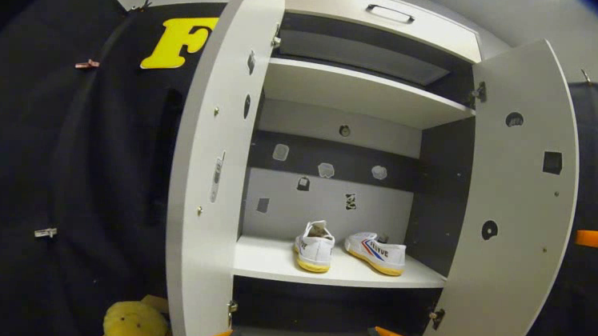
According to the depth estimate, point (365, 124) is 74.3 centimetres from the camera.
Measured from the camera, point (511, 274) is 27.0 centimetres away.
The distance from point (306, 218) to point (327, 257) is 26.4 centimetres.
